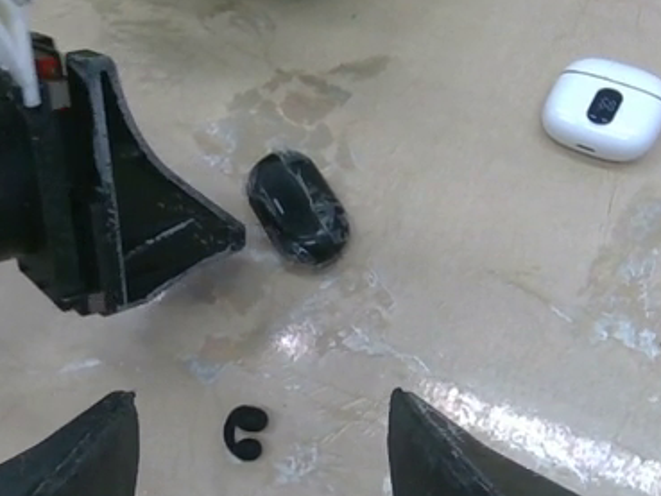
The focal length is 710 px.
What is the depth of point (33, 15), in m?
0.463
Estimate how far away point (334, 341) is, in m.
0.352
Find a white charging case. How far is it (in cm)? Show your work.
Location: (606, 106)
Endpoints: (591, 155), (623, 64)
Span in the image = √((623 - 591)² + (155 - 64)²) = 96 px
Physical span ≈ 4.5 cm
Distance = focal length · physical span / span in the image = 710 · 4.5 / 96 = 33.3 cm
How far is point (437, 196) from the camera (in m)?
0.359
